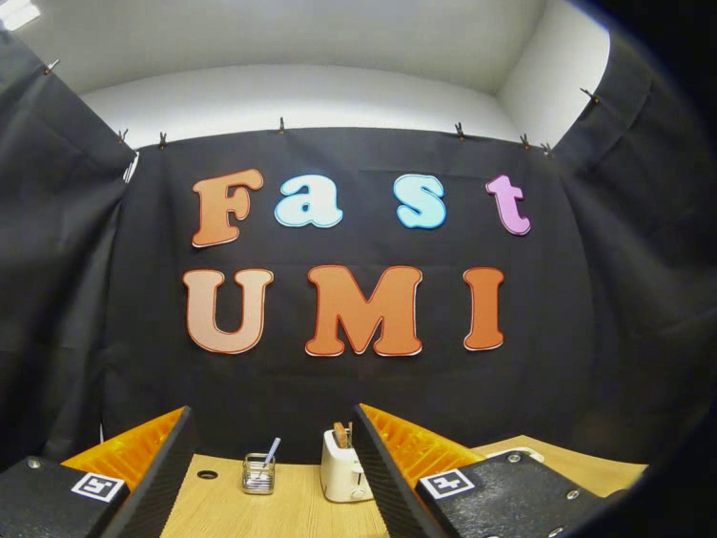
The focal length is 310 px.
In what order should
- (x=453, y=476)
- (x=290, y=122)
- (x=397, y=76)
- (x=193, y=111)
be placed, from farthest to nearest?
(x=397, y=76) → (x=193, y=111) → (x=290, y=122) → (x=453, y=476)

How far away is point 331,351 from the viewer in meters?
0.829

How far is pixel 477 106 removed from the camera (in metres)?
2.072

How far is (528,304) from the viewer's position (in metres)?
0.974

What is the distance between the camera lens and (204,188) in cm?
100.4

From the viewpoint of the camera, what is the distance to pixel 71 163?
64.5cm

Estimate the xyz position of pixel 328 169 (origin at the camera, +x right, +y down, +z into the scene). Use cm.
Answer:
(-9.3, -41.3, 107.9)

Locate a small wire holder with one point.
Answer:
(258,474)

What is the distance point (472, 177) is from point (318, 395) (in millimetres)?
1041

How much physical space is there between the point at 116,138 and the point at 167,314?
88.8 cm

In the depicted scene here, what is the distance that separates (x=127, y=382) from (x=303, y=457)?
23.72 inches

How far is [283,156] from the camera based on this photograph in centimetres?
110.0

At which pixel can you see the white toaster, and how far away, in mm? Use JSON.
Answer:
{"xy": [345, 471], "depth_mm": 479}

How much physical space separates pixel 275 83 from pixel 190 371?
7.067 ft

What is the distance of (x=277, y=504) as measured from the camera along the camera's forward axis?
43.5 centimetres

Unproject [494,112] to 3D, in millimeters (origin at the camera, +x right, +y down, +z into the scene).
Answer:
(1230, -1442, 2093)

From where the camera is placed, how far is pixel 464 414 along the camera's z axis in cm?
82.1

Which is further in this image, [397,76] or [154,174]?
[397,76]

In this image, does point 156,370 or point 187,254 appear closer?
point 156,370
